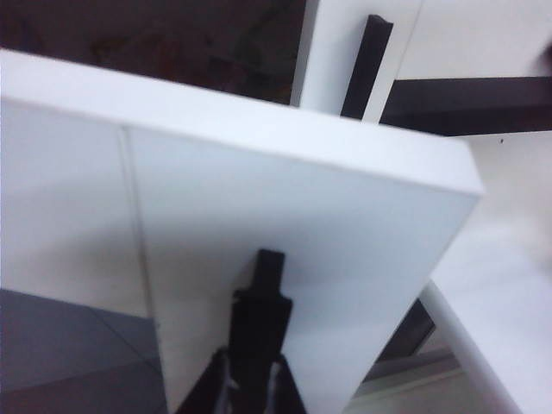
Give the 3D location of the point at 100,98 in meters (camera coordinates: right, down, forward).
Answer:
(-0.034, -0.020, 0.073)

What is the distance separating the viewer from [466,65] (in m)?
0.318

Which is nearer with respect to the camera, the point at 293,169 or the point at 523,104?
the point at 293,169

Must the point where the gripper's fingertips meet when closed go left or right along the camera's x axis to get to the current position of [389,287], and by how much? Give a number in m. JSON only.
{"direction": "right", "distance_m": 0.036}

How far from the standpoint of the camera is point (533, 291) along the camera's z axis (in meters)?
0.220

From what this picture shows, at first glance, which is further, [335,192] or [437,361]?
[437,361]

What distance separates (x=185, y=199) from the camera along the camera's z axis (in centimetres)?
8.1

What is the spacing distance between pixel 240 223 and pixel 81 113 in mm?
37

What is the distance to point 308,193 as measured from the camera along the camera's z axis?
3.12 inches

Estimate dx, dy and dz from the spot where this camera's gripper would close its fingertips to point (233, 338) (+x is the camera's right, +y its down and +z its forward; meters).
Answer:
(-0.001, -0.010, -0.012)

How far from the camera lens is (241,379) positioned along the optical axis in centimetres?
9.1

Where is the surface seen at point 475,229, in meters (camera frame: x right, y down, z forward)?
(0.124, 0.014, 0.254)

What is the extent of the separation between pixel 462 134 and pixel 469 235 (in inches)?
6.38

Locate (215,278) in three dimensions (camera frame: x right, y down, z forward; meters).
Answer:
(-0.017, 0.017, 0.095)

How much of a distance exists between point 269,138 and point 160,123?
0.067ft

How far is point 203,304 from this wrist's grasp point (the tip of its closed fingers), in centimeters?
1.8

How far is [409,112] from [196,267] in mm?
290

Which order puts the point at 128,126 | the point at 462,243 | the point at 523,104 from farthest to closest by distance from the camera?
the point at 523,104
the point at 462,243
the point at 128,126

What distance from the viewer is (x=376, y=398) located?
56.5 cm

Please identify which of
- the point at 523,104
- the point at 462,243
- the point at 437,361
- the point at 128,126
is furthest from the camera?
the point at 437,361

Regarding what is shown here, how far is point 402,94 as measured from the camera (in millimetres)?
319

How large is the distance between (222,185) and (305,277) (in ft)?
0.109

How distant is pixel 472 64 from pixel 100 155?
1.071 feet

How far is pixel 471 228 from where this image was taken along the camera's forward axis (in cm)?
25.5

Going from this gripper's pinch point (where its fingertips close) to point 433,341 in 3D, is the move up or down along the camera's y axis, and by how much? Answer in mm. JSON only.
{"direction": "down", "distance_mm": 185}

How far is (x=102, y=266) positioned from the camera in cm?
9.6

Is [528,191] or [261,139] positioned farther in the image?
[528,191]
